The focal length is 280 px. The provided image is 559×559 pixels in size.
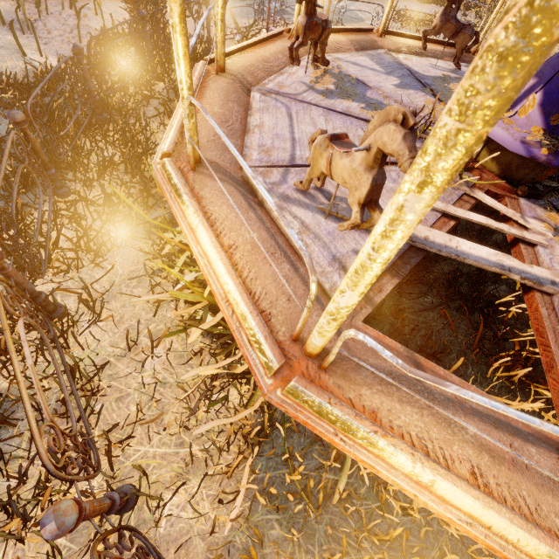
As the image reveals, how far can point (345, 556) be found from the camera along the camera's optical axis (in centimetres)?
216

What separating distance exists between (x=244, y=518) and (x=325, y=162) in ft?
9.67

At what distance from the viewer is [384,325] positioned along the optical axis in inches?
131

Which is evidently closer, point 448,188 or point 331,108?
point 448,188

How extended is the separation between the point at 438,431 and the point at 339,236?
149 centimetres

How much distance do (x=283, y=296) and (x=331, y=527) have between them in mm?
1950

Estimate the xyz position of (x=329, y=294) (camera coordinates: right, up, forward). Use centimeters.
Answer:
(36, -11, 202)

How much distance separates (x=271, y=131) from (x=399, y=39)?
4.45 m

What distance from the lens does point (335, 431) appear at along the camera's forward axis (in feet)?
4.73

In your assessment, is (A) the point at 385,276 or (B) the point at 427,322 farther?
(B) the point at 427,322

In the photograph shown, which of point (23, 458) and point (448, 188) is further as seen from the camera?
point (448, 188)

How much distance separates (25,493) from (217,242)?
252cm

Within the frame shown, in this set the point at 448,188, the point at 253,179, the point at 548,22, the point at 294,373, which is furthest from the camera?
the point at 448,188

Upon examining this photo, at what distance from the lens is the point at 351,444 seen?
4.65 ft

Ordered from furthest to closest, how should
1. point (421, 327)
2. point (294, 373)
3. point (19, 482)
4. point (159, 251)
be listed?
point (159, 251), point (421, 327), point (19, 482), point (294, 373)

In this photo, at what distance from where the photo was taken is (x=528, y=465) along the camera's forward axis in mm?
1479

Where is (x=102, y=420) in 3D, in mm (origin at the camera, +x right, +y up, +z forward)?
(-1697, -1353, 2682)

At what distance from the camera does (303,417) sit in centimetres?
146

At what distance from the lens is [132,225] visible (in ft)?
13.1

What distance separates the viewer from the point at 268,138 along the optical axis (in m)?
3.00

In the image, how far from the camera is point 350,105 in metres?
3.75

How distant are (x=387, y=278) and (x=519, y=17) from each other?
1.91 metres

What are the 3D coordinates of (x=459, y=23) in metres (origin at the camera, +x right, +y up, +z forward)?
(2.90, 4.12, 4.50)
